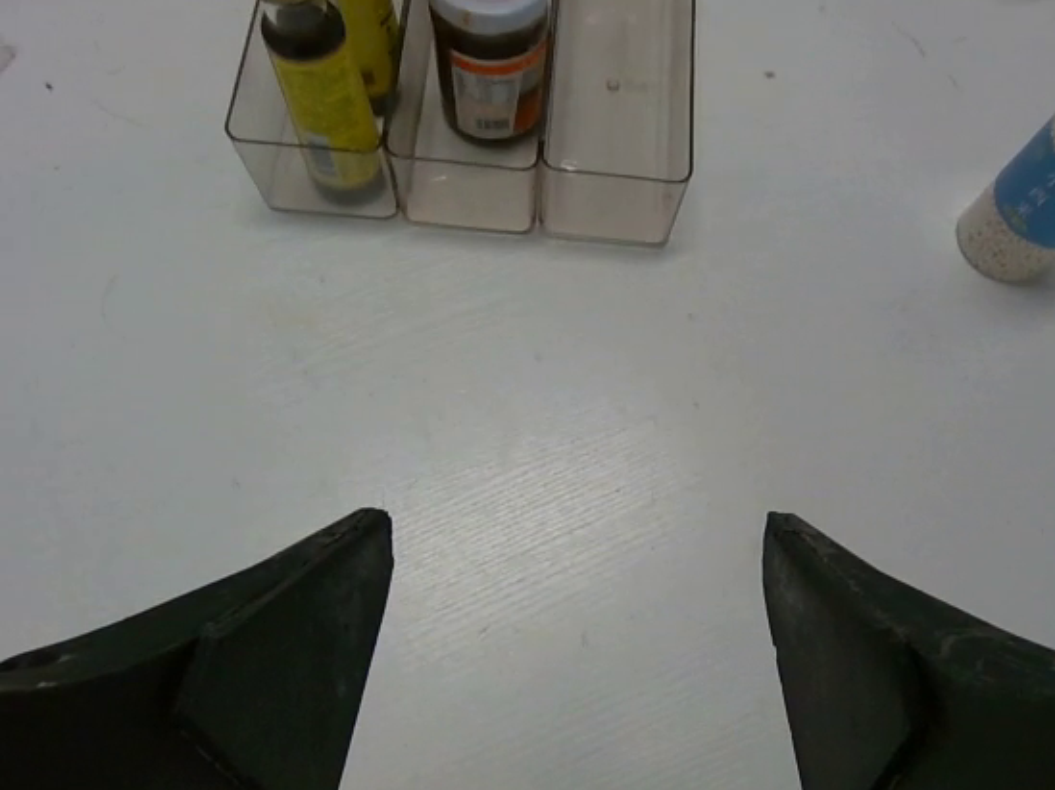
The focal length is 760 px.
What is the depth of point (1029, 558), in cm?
40.5
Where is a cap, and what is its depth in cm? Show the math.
Location: (485, 4)
Endpoints: (433, 5), (548, 5)
Apparent size = 548 - 433 = 115 px
Real size ≈ 5.7 cm
Distance from the camera = focal length * real size / apparent size = 760 * 5.7 / 115 = 37.7 cm
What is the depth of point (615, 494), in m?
0.394
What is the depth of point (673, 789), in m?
0.354
